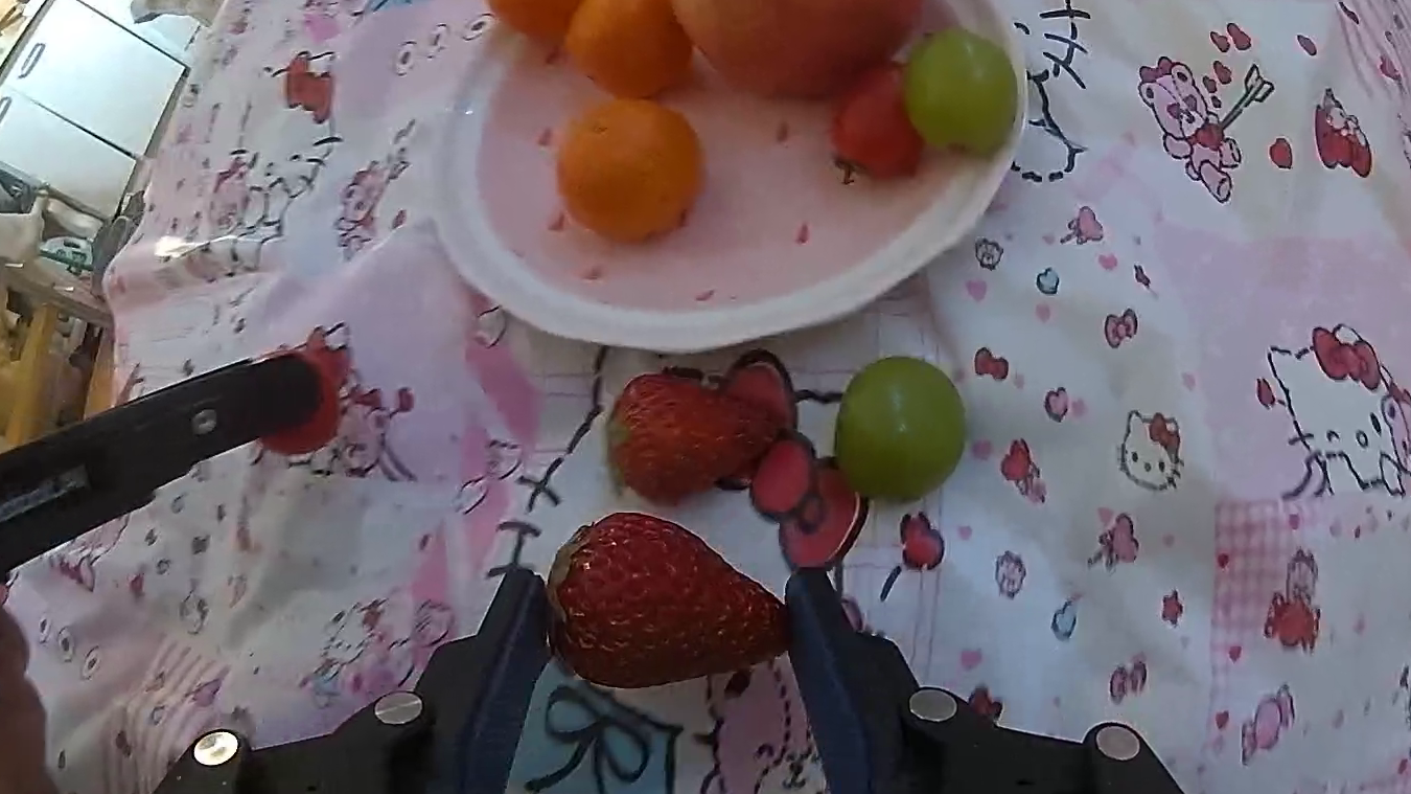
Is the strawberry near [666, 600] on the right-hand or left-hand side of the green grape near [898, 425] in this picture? left
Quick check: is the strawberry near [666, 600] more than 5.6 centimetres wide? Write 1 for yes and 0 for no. 0
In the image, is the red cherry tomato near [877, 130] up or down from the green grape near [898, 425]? up
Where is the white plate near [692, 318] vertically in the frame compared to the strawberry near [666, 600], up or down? up
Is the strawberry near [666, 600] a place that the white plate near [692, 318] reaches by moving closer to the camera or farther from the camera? closer
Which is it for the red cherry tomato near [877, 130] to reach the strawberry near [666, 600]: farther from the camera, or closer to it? closer
